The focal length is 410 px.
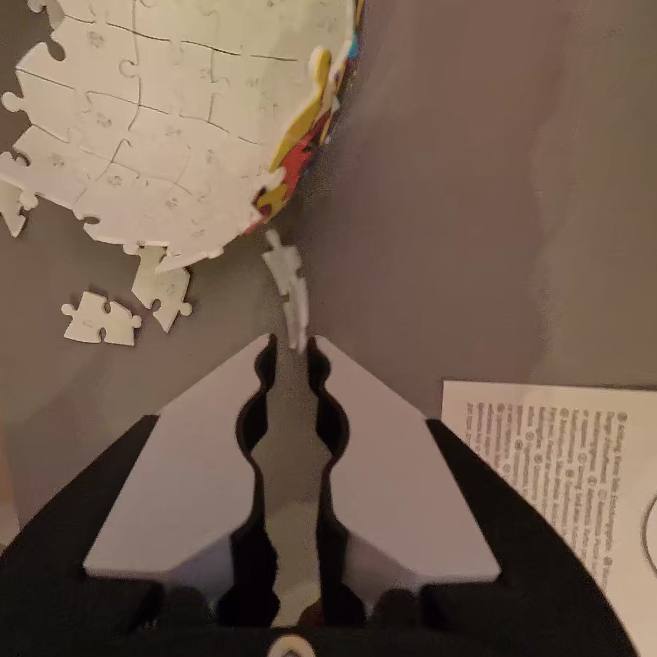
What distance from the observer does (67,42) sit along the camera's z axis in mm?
146

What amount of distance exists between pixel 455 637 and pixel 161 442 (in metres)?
0.06

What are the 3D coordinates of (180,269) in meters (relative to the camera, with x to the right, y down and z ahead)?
(-0.066, -0.024, 0.179)

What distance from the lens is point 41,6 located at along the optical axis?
0.20 m

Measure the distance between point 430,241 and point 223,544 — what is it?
0.408 ft

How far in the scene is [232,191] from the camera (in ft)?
0.47

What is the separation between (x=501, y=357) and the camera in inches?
5.86

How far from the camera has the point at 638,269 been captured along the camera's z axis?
0.459 feet

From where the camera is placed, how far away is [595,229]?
143 mm

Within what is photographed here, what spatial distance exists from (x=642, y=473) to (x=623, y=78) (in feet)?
0.40

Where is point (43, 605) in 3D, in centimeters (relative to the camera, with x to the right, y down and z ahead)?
(-4.1, 4.0, 5.0)

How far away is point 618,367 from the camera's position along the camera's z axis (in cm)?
14.0

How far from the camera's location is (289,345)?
0.551 feet

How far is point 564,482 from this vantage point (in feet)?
0.47

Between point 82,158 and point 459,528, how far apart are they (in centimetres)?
16.6

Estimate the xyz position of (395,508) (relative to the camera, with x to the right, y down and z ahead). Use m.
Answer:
(0.012, 0.033, 0.072)
